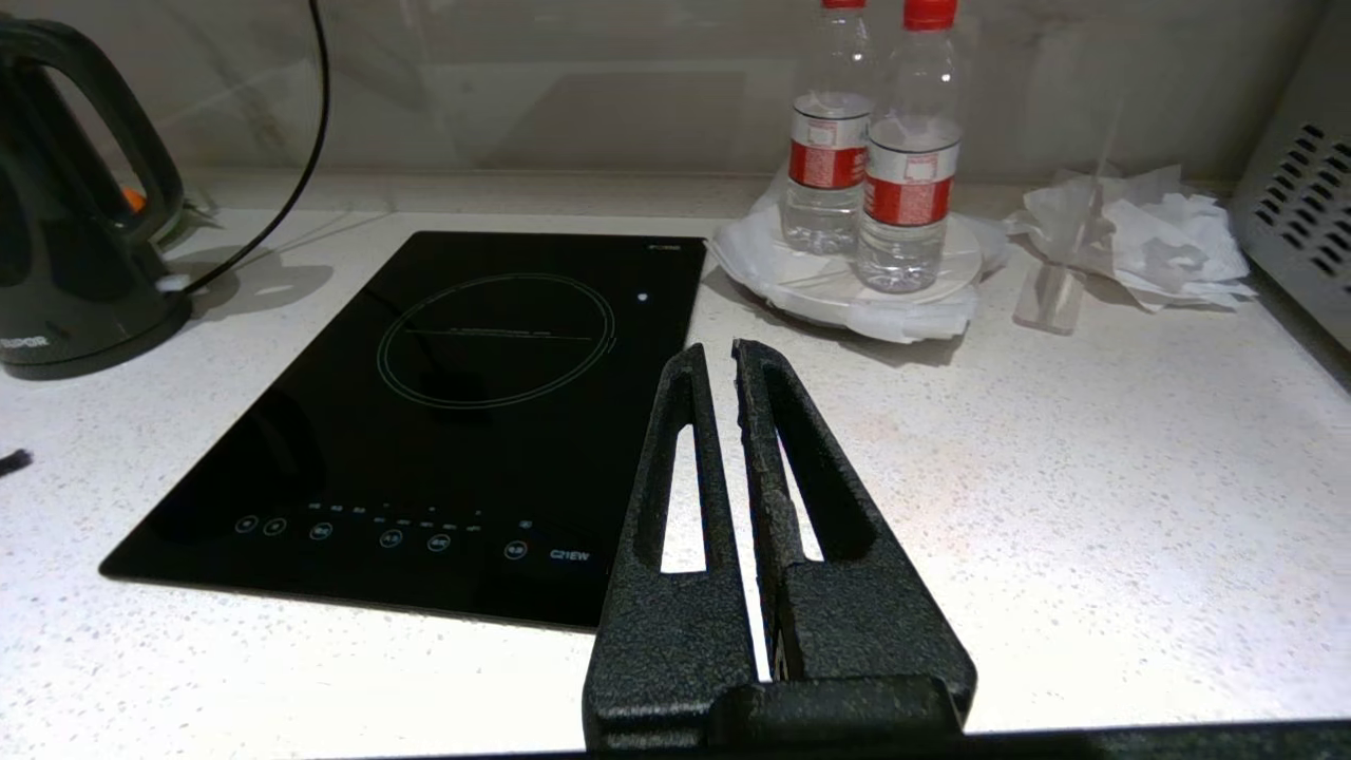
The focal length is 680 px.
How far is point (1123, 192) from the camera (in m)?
0.617
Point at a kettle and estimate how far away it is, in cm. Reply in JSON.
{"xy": [53, 210], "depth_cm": 49.3}
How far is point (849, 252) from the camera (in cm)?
58.3
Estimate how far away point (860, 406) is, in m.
0.476
